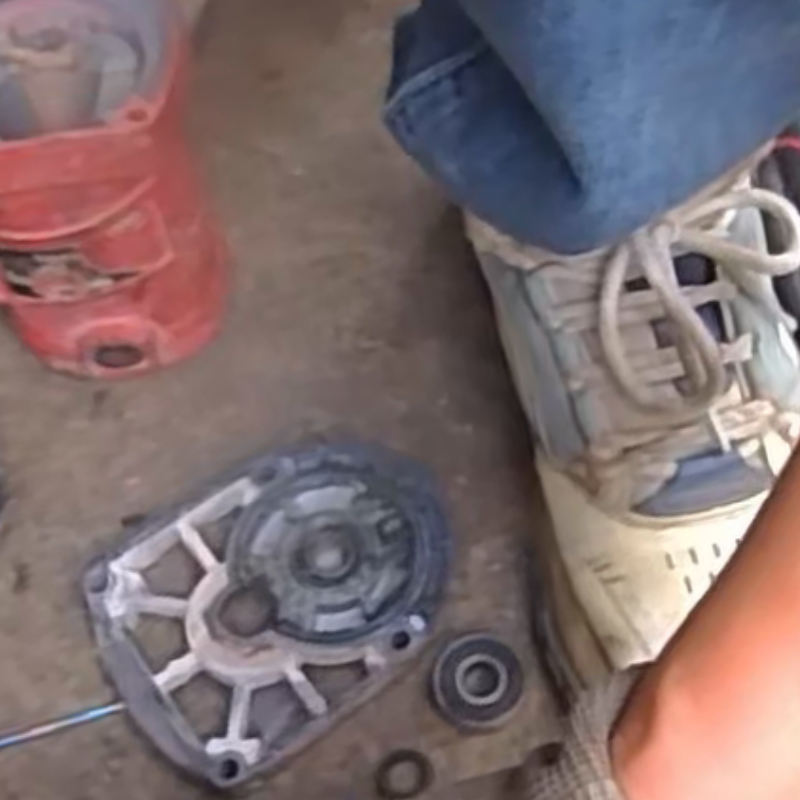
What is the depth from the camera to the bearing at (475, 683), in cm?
43.3
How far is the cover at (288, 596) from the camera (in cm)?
44.1
